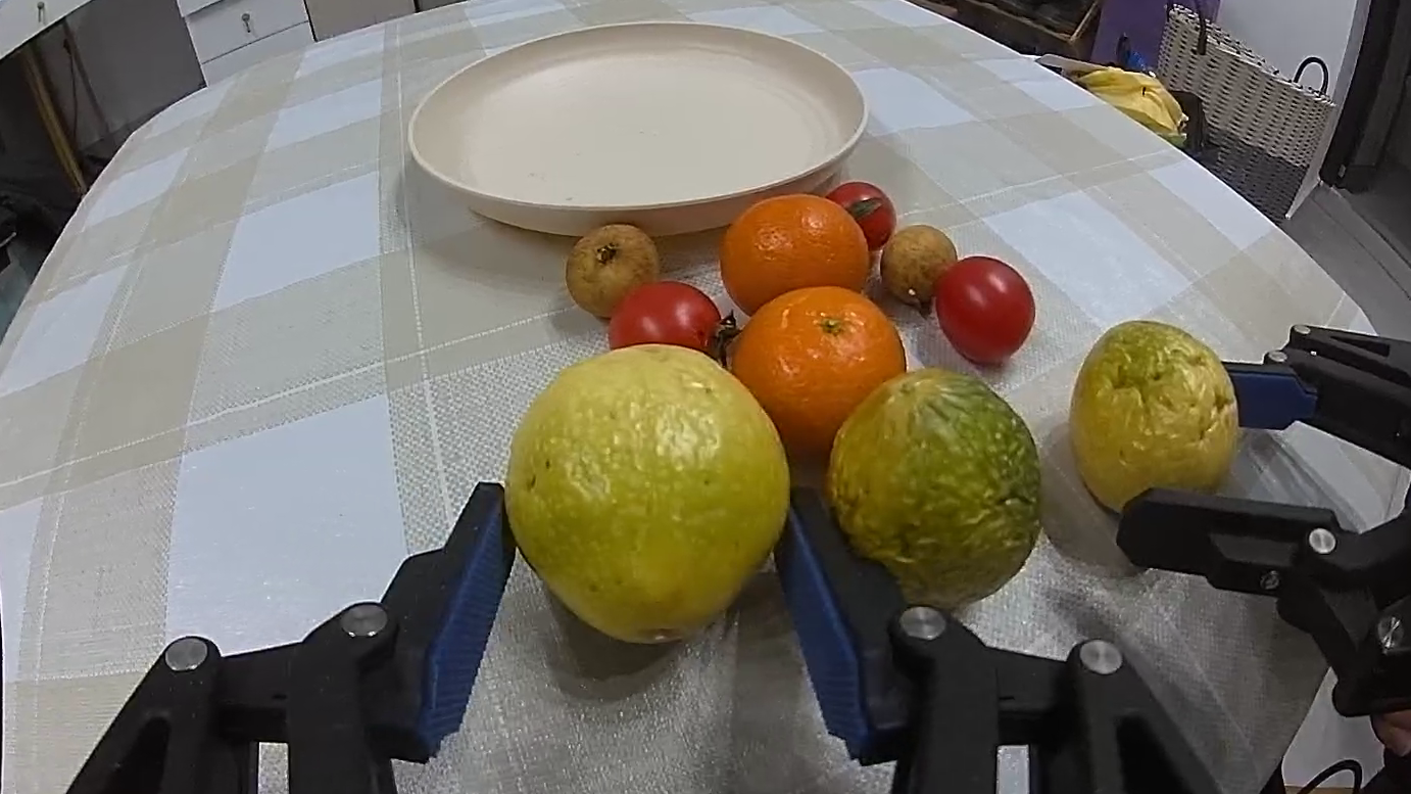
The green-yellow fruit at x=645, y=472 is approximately five centimetres in width.
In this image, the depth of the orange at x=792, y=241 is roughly seventeen centimetres.
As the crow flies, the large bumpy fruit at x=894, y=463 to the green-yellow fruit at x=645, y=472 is four centimetres.
